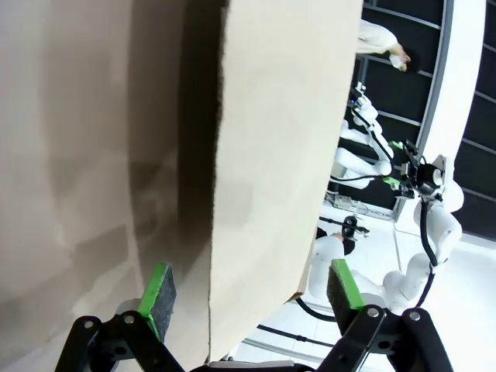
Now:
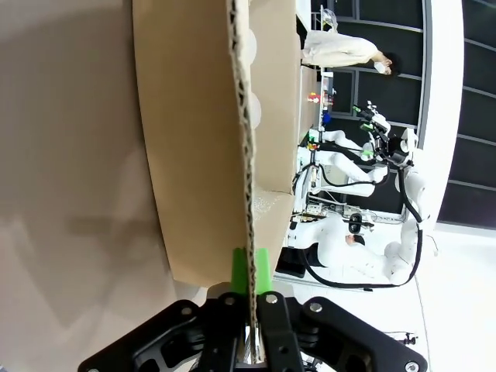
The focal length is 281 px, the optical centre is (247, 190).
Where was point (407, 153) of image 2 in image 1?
[438, 186]
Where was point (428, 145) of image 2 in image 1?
[431, 144]
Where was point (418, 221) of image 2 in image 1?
[433, 264]
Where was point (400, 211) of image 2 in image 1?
[392, 207]
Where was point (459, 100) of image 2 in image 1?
[469, 104]
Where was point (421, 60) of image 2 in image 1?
[435, 56]
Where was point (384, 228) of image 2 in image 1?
[374, 223]
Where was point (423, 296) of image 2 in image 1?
hidden
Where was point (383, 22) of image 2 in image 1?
[400, 11]
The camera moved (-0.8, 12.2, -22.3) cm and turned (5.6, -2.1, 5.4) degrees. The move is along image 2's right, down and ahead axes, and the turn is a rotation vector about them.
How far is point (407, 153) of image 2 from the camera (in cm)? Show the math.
Match in image 1: (438, 186)
Lens distortion: too large to triangulate
Depth: about 82.5 cm
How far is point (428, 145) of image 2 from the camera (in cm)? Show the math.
Match in image 1: (431, 144)
Lens distortion: too large to triangulate
Depth: about 400.3 cm
